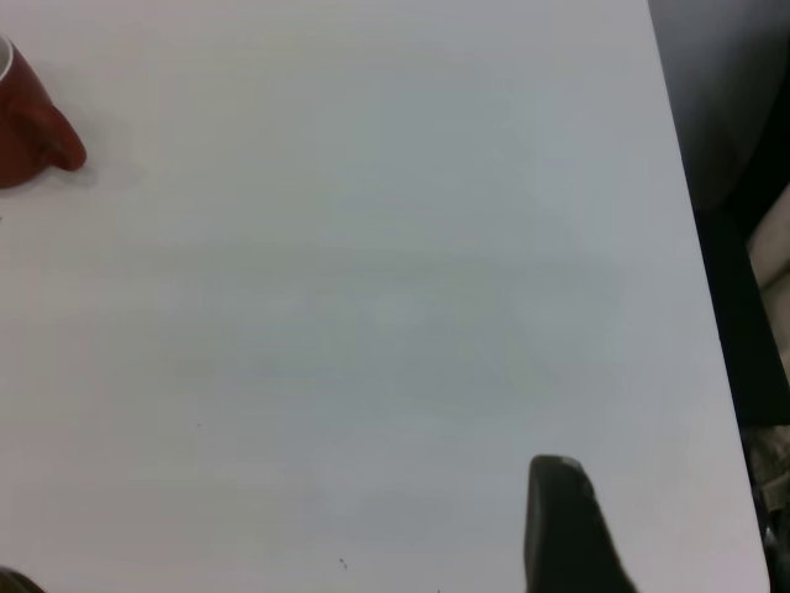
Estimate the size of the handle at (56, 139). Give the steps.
Physical span ≈ 6.2 cm
Endpoints: (28, 102), (78, 168)
Apparent span = √((78 − 28)² + (168 − 102)²) = 83 px
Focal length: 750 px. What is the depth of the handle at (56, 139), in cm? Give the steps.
Depth = focal length × physical span ÷ apparent span = 750 × 6.2 ÷ 83 = 56.0 cm
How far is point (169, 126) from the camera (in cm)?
60.2
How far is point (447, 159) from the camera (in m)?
0.596
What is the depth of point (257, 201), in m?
0.570
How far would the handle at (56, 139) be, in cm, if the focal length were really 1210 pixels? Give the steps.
Depth = focal length × physical span ÷ apparent span = 1210 × 6.2 ÷ 83 = 90.4 cm
